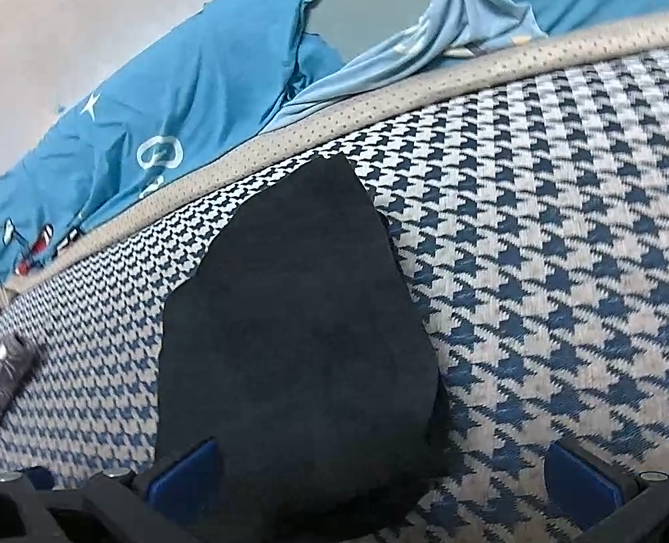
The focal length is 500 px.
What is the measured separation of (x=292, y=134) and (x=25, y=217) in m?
0.542

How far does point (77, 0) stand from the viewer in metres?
0.544

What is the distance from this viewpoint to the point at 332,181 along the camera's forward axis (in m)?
0.284

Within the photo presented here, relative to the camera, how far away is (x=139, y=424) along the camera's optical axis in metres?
0.344

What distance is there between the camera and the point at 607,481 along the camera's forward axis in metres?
0.086

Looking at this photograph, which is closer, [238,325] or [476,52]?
[238,325]

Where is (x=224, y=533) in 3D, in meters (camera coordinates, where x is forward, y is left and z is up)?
(0.192, 0.051, -0.112)

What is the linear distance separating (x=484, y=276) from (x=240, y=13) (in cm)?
37.9

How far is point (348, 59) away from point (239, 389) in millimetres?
335

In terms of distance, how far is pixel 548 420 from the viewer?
185 mm

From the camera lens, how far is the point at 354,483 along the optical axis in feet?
0.547

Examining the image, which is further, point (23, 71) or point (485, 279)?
point (23, 71)

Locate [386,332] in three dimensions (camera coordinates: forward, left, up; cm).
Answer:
(21.6, -2.2, -2.7)

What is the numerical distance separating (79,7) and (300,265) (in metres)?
0.572

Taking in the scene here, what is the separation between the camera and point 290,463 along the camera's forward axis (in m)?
0.195

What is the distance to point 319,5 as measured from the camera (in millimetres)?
430

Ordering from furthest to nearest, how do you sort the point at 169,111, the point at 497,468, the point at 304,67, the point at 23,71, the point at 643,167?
the point at 23,71, the point at 169,111, the point at 304,67, the point at 643,167, the point at 497,468

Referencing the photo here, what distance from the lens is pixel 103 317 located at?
0.492 metres

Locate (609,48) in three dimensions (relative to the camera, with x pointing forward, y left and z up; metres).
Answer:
(0.330, -0.214, 0.188)

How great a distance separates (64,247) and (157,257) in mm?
301

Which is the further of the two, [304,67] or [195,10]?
[195,10]

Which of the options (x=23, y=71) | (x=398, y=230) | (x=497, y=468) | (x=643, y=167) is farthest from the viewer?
(x=23, y=71)

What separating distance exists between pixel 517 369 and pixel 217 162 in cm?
41.9
